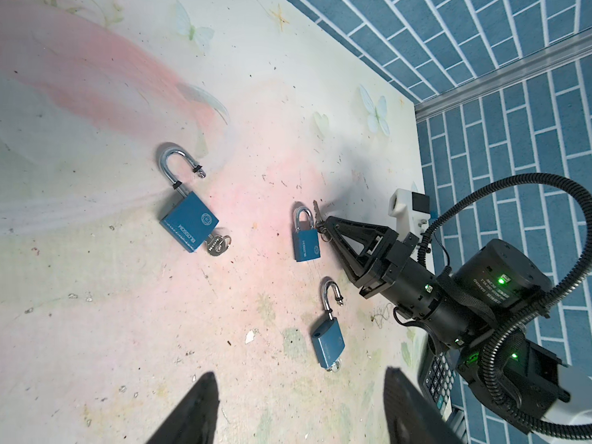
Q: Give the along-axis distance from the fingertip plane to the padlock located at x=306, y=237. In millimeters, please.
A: 225 millimeters along the approach axis.
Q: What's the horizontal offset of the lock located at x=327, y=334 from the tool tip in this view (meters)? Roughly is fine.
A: Maybe 0.04 meters right.
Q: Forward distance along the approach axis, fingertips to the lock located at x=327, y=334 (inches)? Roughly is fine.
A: Looks like 7 inches.
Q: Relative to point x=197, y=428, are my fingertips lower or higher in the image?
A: In the image, the fingertips appear higher than point x=197, y=428.
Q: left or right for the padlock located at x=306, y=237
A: Right, no doubt.
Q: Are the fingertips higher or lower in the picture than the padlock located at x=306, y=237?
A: The fingertips are lower in the picture.
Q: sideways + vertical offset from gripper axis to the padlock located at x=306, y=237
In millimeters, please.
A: It's 11 millimeters right and 71 millimeters down in the gripper's frame.
